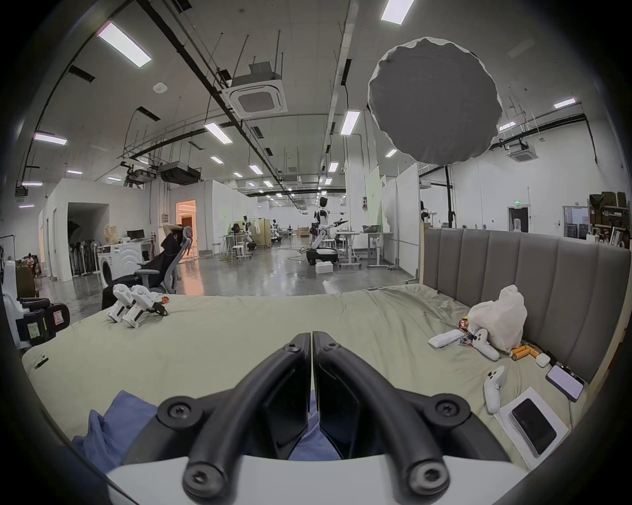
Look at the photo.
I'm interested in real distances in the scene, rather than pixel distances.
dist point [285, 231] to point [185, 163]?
Approx. 4.7 m.
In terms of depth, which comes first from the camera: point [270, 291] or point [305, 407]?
Point [305, 407].
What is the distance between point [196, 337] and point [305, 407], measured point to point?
Approx. 0.7 m.
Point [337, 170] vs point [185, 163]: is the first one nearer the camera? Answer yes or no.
No.
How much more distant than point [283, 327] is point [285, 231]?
Approx. 6.4 m.
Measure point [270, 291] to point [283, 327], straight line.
Approx. 2.0 m.
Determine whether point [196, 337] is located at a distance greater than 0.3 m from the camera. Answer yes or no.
Yes.
